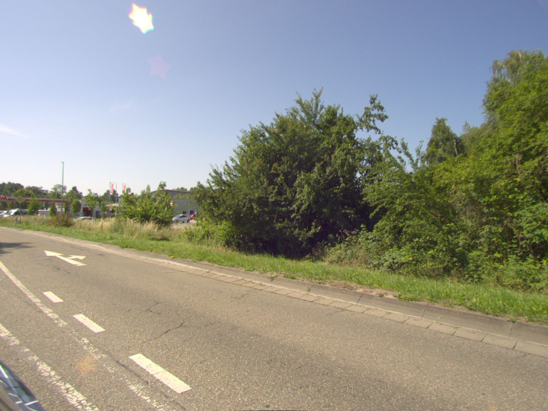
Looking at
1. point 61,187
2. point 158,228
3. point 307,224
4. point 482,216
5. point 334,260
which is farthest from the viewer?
point 61,187

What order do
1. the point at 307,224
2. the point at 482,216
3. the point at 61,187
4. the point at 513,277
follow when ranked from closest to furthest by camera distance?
the point at 513,277
the point at 482,216
the point at 307,224
the point at 61,187

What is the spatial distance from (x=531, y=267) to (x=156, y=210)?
913 inches

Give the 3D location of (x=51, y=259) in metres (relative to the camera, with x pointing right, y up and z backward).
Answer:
(-7.49, -1.76, -11.53)

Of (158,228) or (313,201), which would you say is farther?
(158,228)

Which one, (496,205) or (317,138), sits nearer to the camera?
(496,205)

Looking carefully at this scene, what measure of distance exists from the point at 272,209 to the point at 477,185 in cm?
601

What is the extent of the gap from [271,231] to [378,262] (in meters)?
3.59

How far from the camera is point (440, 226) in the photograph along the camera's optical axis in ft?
25.3

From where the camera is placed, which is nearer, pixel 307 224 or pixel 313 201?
pixel 313 201

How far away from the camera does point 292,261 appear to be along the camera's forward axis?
39.2 feet

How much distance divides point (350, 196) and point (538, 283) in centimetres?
582

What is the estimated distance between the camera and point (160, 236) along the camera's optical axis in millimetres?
25743

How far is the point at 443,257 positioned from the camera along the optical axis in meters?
8.15

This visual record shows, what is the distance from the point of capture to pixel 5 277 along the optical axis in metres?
8.34

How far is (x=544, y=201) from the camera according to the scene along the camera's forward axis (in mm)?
7883

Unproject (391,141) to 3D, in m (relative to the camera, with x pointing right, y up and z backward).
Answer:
(4.01, 2.10, -11.61)

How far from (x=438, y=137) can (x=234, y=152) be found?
47.1 m

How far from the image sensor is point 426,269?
8002mm

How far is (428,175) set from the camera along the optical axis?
38.0 feet

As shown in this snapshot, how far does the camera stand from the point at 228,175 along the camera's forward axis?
13.1m

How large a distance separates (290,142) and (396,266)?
18.2 ft

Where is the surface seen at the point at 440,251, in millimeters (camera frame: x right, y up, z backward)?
(4018, -1071, -8230)
